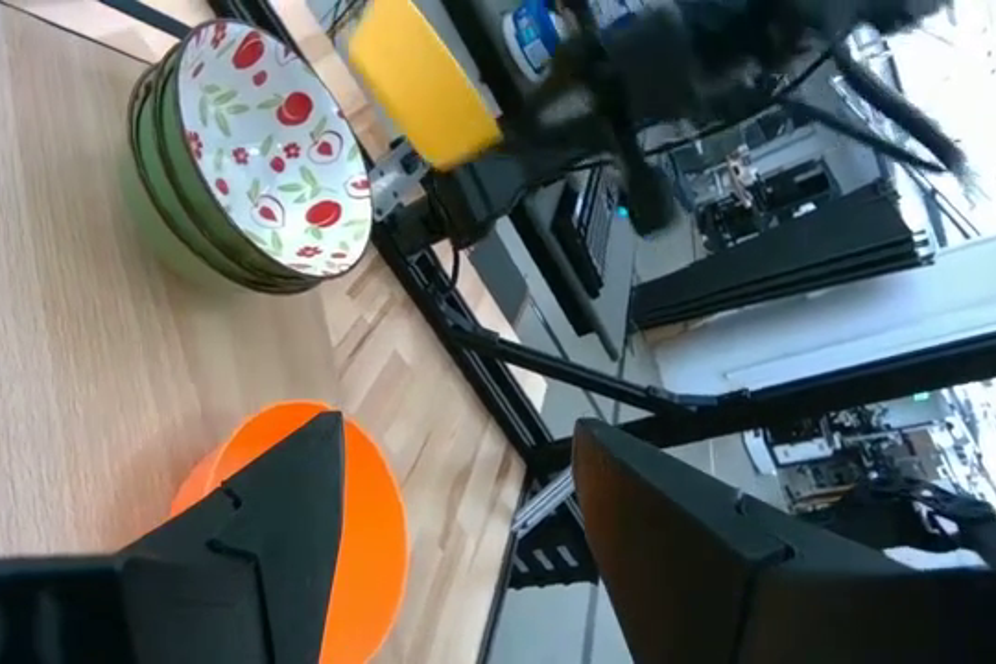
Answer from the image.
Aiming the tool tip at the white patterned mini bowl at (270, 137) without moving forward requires 8.5 centimetres left and 4.8 centimetres up.
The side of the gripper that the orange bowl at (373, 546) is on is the left.
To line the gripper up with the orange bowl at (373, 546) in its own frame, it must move 15.1 centimetres down.
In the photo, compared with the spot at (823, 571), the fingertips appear higher.
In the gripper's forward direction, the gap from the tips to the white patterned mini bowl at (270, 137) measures 22.8 centimetres.
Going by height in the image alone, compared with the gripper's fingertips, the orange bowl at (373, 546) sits lower.
